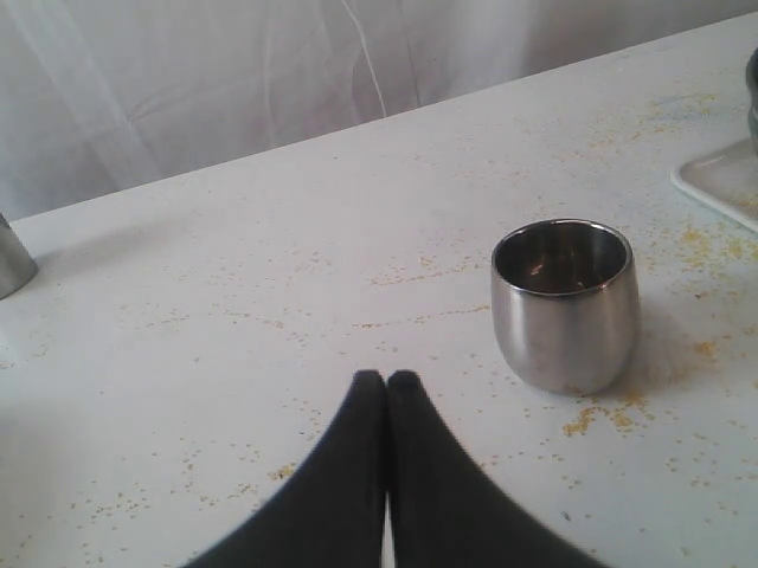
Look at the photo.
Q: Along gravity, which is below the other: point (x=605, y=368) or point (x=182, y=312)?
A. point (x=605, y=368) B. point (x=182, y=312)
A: B. point (x=182, y=312)
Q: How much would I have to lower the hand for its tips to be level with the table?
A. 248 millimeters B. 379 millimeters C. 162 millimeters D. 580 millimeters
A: C. 162 millimeters
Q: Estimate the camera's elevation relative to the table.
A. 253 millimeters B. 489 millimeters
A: A. 253 millimeters
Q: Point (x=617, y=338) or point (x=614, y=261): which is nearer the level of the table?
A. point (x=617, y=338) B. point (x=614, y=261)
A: A. point (x=617, y=338)
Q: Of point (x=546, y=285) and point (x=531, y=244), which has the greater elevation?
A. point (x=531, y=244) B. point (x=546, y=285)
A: A. point (x=531, y=244)
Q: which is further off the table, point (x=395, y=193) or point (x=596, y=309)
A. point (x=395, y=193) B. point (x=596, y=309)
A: B. point (x=596, y=309)
